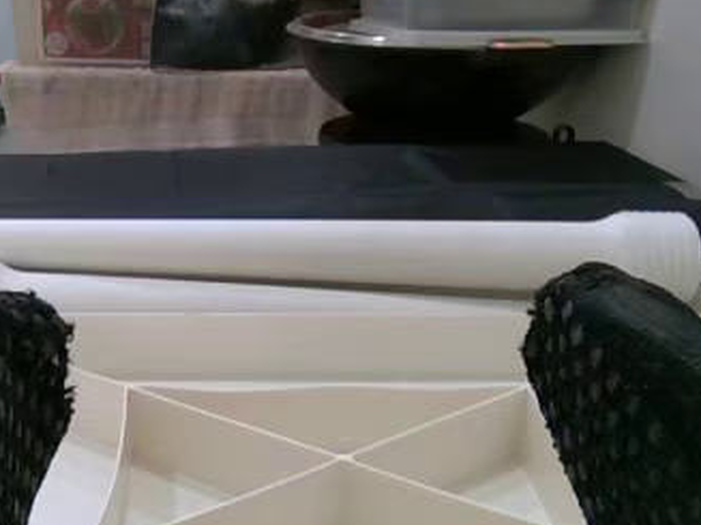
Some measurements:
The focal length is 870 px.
Roughly how much farther back than the point at (412, 382) is the point at (691, 159)?
Options: 0.733 metres | 0.409 metres
0.409 metres
Compute the depth of the point at (101, 131) in camera coordinates.
Options: 2.336 metres | 1.185 metres
1.185 metres
How far is the point at (200, 421) from the point at (91, 99)?
Options: 0.952 metres | 1.427 metres
0.952 metres
What is the depth value of the point at (161, 515)?
Options: 0.542 metres | 0.295 metres
0.295 metres
